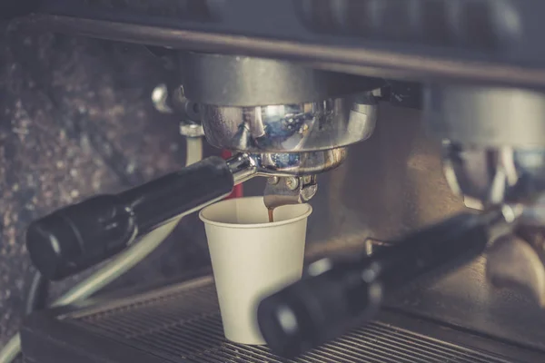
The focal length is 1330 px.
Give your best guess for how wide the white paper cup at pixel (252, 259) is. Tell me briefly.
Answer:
About 0.058 m, judging by the image.
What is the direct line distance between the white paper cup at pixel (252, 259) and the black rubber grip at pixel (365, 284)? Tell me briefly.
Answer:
~0.232 m
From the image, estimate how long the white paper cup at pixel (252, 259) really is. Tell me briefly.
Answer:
close to 0.089 m
